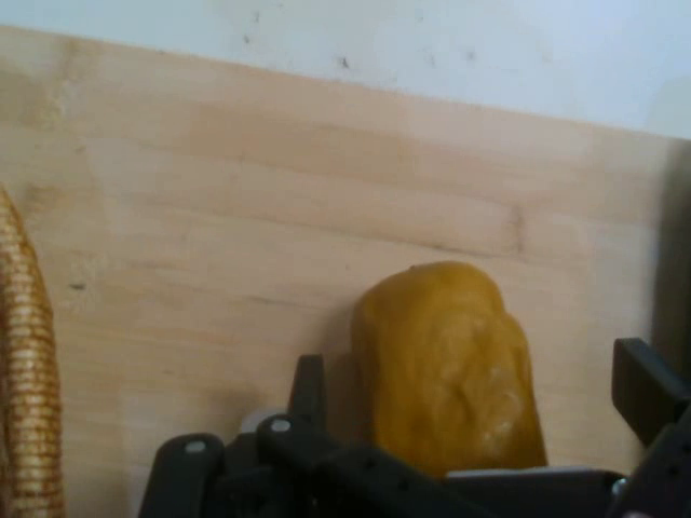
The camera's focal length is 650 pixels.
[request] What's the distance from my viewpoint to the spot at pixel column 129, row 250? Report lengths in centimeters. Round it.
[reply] about 25 centimeters
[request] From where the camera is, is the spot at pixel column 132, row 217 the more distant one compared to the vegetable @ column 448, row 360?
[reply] yes
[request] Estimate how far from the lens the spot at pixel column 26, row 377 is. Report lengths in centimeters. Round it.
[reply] about 16 centimeters
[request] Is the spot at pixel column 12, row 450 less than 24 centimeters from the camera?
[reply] yes
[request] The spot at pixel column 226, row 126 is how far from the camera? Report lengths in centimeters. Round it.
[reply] about 27 centimeters
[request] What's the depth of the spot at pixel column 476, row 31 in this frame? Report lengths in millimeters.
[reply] about 311 millimeters
